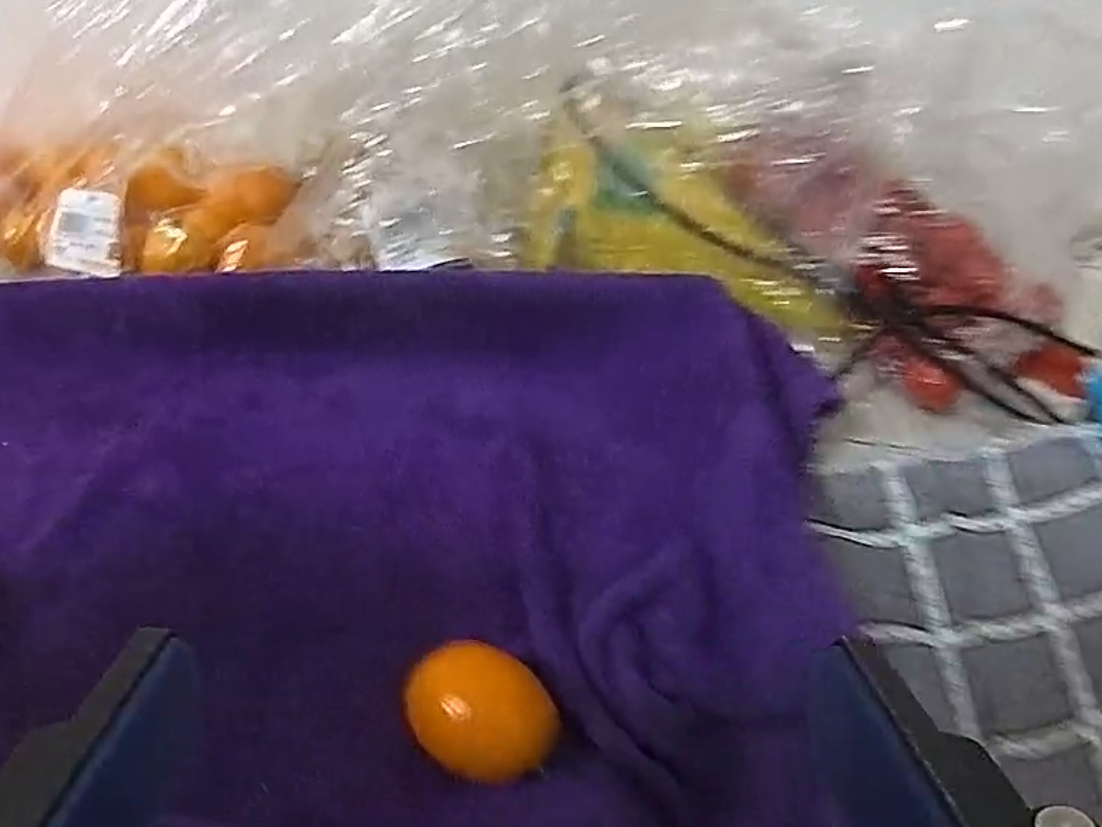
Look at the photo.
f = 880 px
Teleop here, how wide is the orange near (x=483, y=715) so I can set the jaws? 0.037m
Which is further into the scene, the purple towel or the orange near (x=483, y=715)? the purple towel
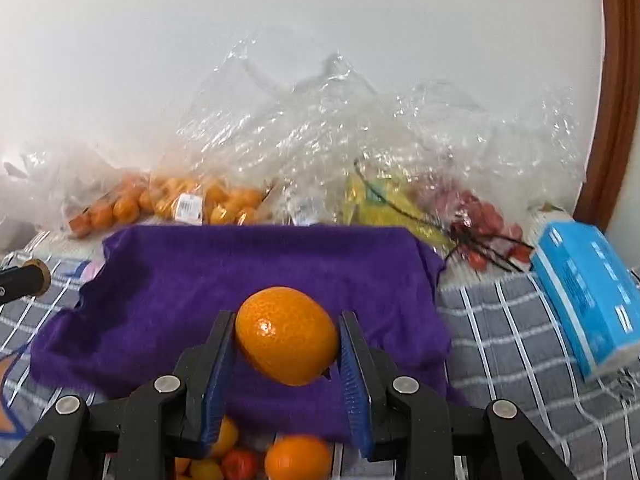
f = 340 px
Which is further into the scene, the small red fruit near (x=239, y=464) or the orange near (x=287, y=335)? the small red fruit
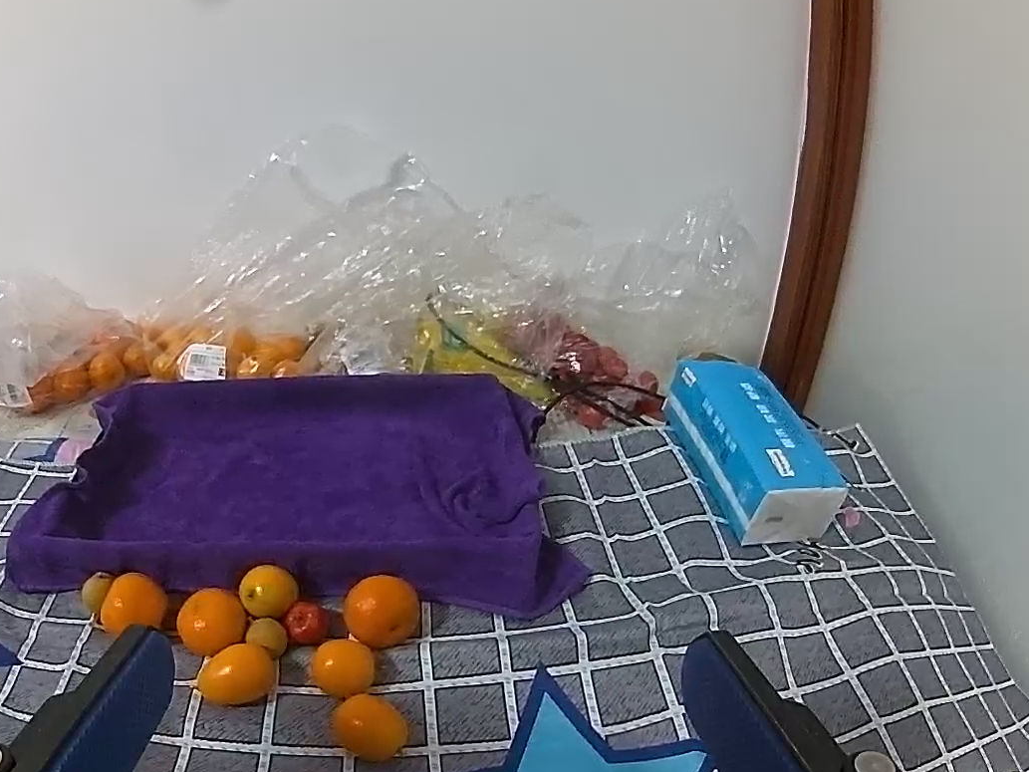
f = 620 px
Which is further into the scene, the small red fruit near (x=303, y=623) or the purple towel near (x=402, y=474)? the purple towel
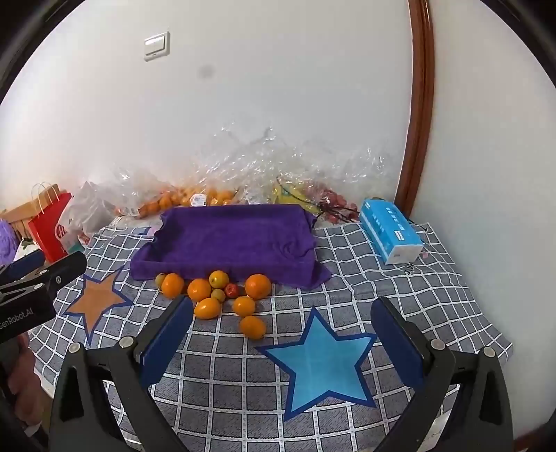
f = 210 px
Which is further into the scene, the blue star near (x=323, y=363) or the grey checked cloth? the blue star
